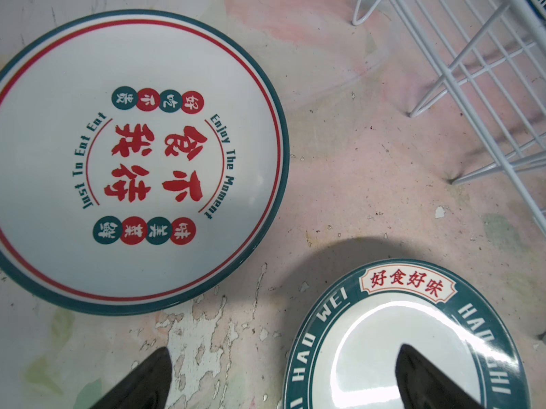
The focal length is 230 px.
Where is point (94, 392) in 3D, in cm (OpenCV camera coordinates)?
(-13.1, 12.9, 16.4)

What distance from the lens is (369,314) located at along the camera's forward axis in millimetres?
177

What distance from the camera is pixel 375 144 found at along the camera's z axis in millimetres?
227

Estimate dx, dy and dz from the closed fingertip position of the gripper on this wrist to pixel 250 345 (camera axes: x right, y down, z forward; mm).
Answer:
(-20, 47, 87)

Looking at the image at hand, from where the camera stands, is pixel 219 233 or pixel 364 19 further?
pixel 364 19

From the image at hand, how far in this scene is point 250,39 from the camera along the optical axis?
247mm

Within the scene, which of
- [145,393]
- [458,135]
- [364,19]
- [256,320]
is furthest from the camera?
[364,19]

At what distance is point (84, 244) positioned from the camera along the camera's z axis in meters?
0.157

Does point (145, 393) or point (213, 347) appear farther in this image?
point (213, 347)

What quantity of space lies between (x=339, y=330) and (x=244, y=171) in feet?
0.462

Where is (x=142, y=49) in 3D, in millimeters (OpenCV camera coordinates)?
(-99, -110, 189)

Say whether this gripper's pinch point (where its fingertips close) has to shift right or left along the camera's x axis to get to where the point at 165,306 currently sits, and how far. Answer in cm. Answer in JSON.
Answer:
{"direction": "left", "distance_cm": 6.6}

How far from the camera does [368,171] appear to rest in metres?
0.219

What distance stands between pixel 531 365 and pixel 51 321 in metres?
0.403

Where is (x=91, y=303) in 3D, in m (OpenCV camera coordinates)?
(-0.106, 0.054, 0.135)

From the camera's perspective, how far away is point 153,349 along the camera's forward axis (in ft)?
0.568

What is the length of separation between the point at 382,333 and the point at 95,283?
0.691 feet

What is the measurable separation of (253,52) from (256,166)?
0.136m

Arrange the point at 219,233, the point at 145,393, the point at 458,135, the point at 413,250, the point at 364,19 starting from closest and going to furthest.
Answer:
the point at 145,393 → the point at 219,233 → the point at 413,250 → the point at 458,135 → the point at 364,19

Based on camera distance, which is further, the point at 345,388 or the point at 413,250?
the point at 413,250

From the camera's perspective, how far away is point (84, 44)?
184 mm

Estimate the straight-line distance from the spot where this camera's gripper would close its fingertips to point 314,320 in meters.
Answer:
0.074

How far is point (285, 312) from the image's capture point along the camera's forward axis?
0.603ft

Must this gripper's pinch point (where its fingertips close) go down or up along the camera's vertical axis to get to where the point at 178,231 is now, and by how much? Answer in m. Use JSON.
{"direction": "up", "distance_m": 0.040}

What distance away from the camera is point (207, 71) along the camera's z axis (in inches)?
7.52

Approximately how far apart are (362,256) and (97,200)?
210 millimetres

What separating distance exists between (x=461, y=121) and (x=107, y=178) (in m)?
0.330
